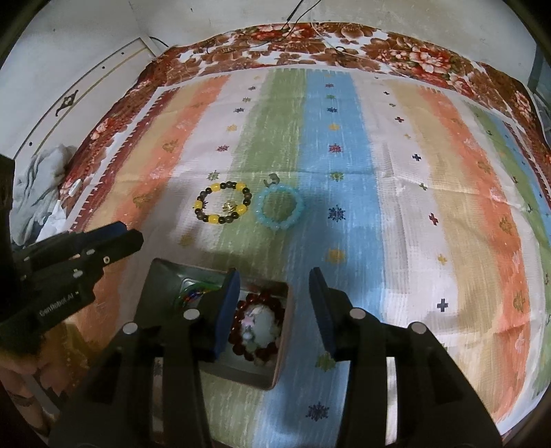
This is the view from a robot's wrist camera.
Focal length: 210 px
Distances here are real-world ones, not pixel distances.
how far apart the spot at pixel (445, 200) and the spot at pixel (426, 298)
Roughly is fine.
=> About 6 inches
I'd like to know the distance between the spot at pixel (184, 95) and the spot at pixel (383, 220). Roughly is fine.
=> About 24 inches
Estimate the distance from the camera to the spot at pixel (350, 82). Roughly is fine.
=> About 17 inches
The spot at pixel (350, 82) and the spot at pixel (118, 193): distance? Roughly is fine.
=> About 24 inches
